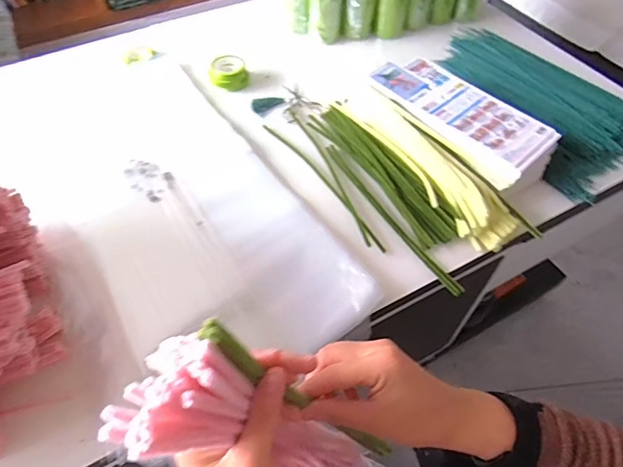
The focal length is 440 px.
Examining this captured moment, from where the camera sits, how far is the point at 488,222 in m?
0.568

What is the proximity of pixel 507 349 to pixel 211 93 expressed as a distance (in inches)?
35.88

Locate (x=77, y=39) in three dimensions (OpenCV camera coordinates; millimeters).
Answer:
(-1074, -891, 2022)

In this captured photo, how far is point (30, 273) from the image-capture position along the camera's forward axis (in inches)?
20.92

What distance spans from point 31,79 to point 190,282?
1.707 ft

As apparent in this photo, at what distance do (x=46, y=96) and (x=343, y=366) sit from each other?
2.350 feet

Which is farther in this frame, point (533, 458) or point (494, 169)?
point (494, 169)

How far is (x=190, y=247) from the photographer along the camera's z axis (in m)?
0.573

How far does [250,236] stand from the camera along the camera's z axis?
57.9cm

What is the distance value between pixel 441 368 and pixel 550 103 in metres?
0.591

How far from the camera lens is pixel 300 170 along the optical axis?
664 mm

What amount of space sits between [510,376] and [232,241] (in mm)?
837

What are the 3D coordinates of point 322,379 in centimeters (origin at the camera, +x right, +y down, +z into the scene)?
(0.7, 10.3, 31.1)

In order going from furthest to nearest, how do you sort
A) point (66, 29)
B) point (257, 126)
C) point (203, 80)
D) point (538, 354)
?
point (66, 29) > point (538, 354) > point (203, 80) > point (257, 126)

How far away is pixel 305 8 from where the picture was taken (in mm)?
858

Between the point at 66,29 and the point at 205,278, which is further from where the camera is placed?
the point at 66,29

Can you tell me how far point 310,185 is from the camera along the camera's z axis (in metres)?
0.646

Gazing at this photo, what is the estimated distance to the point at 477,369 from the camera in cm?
105.4

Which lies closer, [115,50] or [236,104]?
[236,104]

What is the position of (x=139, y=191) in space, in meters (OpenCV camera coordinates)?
(-0.242, -0.059, 0.622)

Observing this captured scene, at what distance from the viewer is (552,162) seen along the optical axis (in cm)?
65.7

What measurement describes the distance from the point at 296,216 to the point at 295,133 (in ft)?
0.583

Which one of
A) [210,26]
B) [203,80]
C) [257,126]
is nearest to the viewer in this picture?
[257,126]
